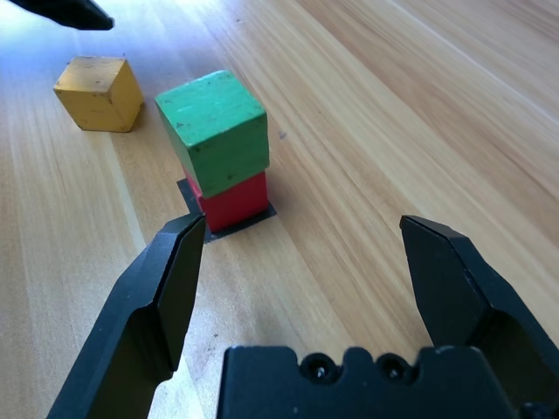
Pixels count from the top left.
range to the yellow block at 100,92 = 23 cm
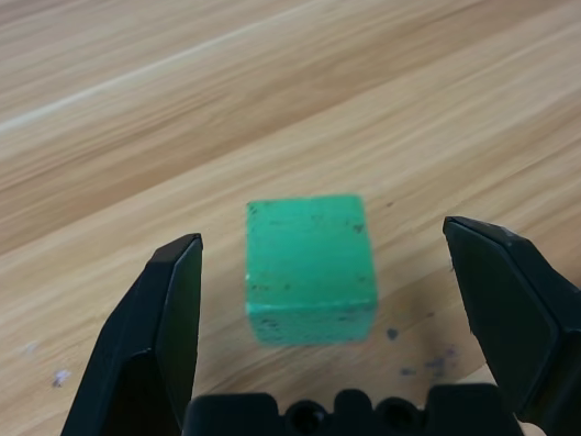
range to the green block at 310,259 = 14 cm
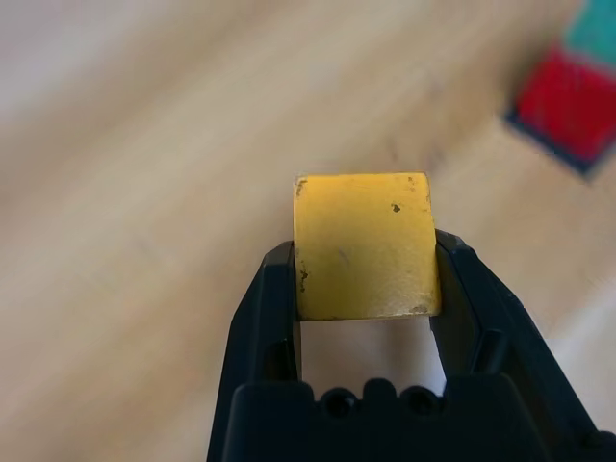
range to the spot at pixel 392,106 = 20 cm
